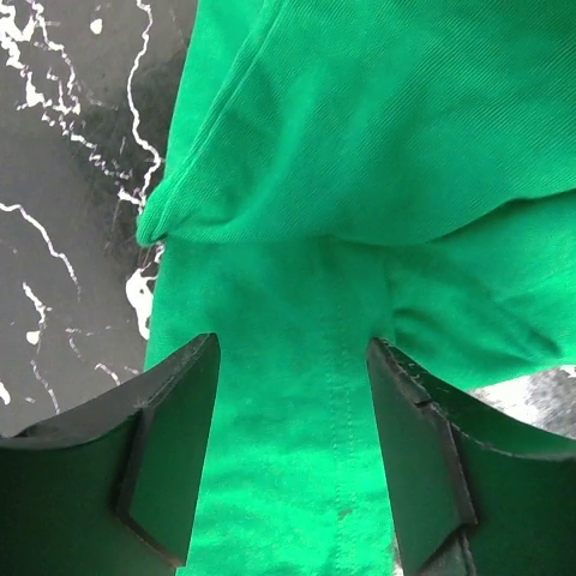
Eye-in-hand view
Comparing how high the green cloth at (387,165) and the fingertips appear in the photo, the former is higher.
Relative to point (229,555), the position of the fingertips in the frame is higher.
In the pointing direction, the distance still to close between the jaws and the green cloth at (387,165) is 14mm.
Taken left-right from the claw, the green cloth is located 23mm right.
